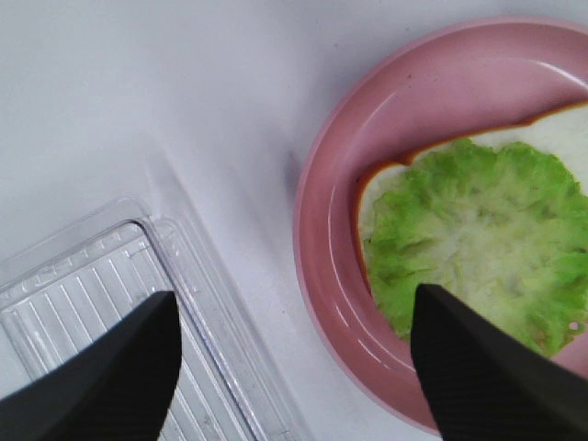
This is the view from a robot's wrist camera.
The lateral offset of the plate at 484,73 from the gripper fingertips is 4.0 inches to the right.
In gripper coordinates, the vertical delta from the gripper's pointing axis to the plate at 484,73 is 1.9 inches up.
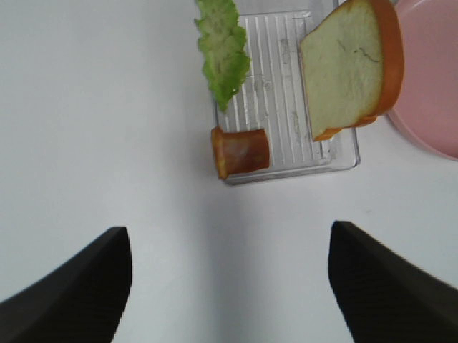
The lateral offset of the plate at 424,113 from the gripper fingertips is 8.7 inches to the right.
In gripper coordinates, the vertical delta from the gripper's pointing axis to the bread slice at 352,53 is 1.9 inches up.
